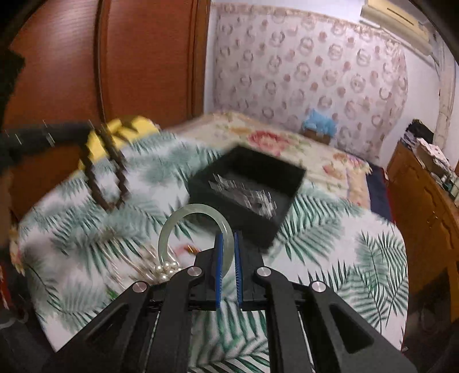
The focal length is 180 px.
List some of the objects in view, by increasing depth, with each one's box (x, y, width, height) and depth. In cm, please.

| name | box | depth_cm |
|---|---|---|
| silver jewelry | [209, 174, 68, 45] | 26.3 |
| black box | [188, 146, 118, 102] | 29.7 |
| yellow bag | [78, 116, 81, 54] | 66.5 |
| blue plastic bag | [302, 109, 35, 28] | 165.4 |

